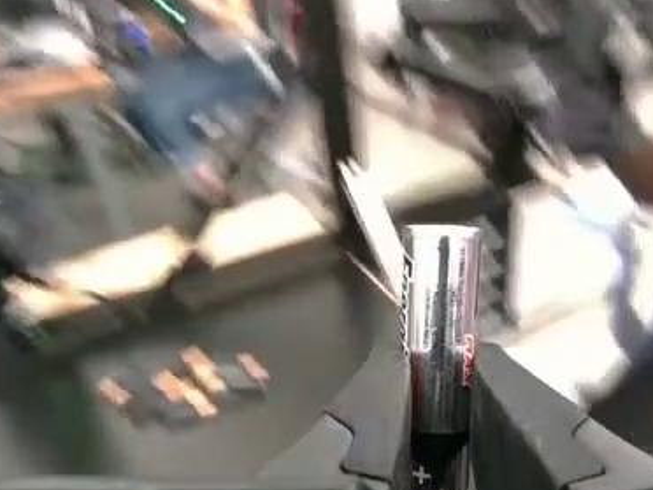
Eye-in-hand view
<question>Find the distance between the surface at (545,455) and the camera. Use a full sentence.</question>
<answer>Relative to the camera, the surface at (545,455) sits at a depth of 6.1 centimetres.</answer>
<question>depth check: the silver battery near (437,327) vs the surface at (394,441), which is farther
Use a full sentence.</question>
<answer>Of the pair the silver battery near (437,327) and the surface at (394,441), the one farther out is the silver battery near (437,327).</answer>
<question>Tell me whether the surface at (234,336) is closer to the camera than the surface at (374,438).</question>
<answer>No</answer>
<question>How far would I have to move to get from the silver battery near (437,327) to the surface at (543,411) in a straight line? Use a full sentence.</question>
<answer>The distance from the silver battery near (437,327) to the surface at (543,411) is 2.7 centimetres.</answer>
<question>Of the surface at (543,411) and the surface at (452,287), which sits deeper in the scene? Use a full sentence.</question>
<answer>Comparing the surface at (543,411) with the surface at (452,287), the object at greater depth is the surface at (452,287).</answer>
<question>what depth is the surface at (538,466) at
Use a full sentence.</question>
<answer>The camera sees the surface at (538,466) at a depth of 6.2 centimetres.</answer>
